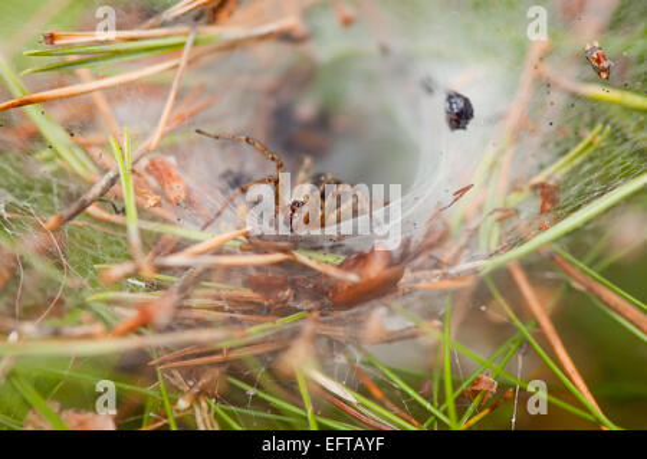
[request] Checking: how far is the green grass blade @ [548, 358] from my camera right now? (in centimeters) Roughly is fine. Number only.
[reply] 9
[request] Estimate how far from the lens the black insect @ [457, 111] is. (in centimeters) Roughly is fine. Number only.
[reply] 10
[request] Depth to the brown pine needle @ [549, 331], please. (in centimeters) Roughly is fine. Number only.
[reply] 9
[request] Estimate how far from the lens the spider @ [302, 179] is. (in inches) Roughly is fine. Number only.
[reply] 4
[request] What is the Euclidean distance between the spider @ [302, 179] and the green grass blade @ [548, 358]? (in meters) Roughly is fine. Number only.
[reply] 0.05
